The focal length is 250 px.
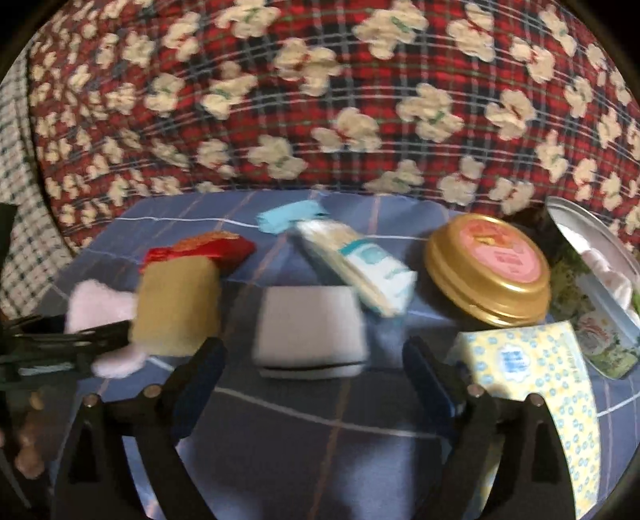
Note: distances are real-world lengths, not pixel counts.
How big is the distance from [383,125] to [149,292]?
0.282 m

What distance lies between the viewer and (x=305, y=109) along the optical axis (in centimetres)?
24.8

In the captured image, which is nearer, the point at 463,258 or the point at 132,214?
the point at 463,258

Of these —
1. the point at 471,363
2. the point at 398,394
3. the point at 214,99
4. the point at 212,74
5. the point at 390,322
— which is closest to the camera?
the point at 471,363

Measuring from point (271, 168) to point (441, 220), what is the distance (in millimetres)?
232

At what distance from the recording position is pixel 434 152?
25.6cm

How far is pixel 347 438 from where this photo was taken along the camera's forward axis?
4.26 inches

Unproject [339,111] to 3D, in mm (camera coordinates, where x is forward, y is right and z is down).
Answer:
(244, 23, -171)

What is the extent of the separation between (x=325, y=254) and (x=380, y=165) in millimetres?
171

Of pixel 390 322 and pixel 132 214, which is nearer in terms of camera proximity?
pixel 390 322

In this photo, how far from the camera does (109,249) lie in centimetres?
26.4

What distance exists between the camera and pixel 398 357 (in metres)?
0.146

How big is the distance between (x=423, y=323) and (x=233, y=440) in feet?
0.497

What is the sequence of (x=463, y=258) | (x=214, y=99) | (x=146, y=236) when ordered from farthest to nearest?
(x=146, y=236), (x=214, y=99), (x=463, y=258)

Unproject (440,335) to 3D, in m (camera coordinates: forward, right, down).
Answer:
(0.157, 0.088, 0.054)

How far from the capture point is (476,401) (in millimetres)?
60

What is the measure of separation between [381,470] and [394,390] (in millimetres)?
51

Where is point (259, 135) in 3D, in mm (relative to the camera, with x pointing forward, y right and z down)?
(279, -76, -161)

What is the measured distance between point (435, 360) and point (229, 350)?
0.429 ft

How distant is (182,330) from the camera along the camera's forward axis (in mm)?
126

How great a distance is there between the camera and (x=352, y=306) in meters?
0.143

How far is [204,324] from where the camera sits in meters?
0.132

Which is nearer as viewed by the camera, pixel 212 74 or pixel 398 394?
pixel 398 394
